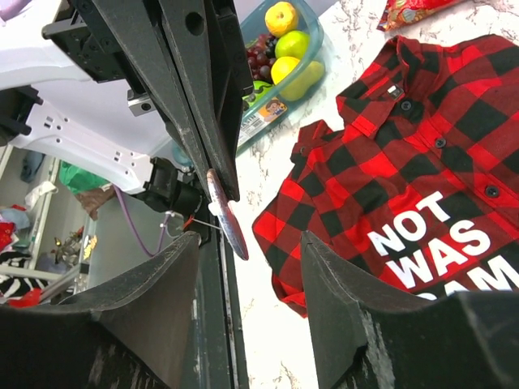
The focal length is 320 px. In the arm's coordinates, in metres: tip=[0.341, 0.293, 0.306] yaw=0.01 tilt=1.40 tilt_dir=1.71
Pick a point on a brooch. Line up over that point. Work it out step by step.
Brooch: at (225, 212)
Spot straight below the gripper: (411, 308)
Gap right in the picture ≈ 0.008 m (measured in the arm's xy plane; from this camera angle, the point appears left of the landing spot)
Gap up in the picture ≈ 0.002 m
Picture right, in the arm's axes = (cos(yaw), sin(yaw)) = (cos(0.01), sin(0.01)) = (1.000, 0.010)
Picture up, in the arm's axes = (-sin(yaw), cos(yaw)) = (-0.010, 1.000)
Move = gap right * picture right + gap up * picture up = 0.008 * (1.000, 0.010) + 0.002 * (-0.010, 1.000) = (0.008, 0.002) m
Goal = tip + move = (0.341, 0.293) + (0.008, 0.002) = (0.349, 0.295) m
Length of the move = sqrt(0.008^2 + 0.002^2) = 0.008 m
Lined up already (within 0.02 m)? 0.008 < 0.02, so yes
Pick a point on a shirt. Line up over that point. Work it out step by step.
Shirt: at (422, 138)
Spot straight below the gripper: (411, 308)
Gap right in the picture ≈ 0.061 m
Gap up in the picture ≈ 0.194 m
Picture right, in the arm's axes = (cos(yaw), sin(yaw)) = (cos(0.01), sin(0.01)) = (1.000, 0.010)
Picture up, in the arm's axes = (-sin(yaw), cos(yaw)) = (-0.010, 1.000)
Move = gap right * picture right + gap up * picture up = 0.061 * (1.000, 0.010) + 0.194 * (-0.010, 1.000) = (0.059, 0.195) m
Goal = tip + move = (0.341, 0.293) + (0.059, 0.195) = (0.400, 0.488) m
Length of the move = sqrt(0.059^2 + 0.195^2) = 0.204 m
Lined up already (within 0.02 m)? 0.204 >= 0.02, so no
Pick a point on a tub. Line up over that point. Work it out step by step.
Tub: at (311, 57)
Spot straight below the gripper: (411, 308)
Gap right in the picture ≈ -0.044 m
Gap up in the picture ≈ 0.362 m
Picture right, in the arm's axes = (cos(yaw), sin(yaw)) = (cos(0.01), sin(0.01)) = (1.000, 0.010)
Picture up, in the arm's axes = (-sin(yaw), cos(yaw)) = (-0.010, 1.000)
Move = gap right * picture right + gap up * picture up = -0.044 * (1.000, 0.010) + 0.362 * (-0.010, 1.000) = (-0.048, 0.362) m
Goal = tip + move = (0.341, 0.293) + (-0.048, 0.362) = (0.293, 0.655) m
Length of the move = sqrt((-0.048)^2 + 0.362^2) = 0.365 m
Lined up already (within 0.02 m)? 0.365 >= 0.02, so no
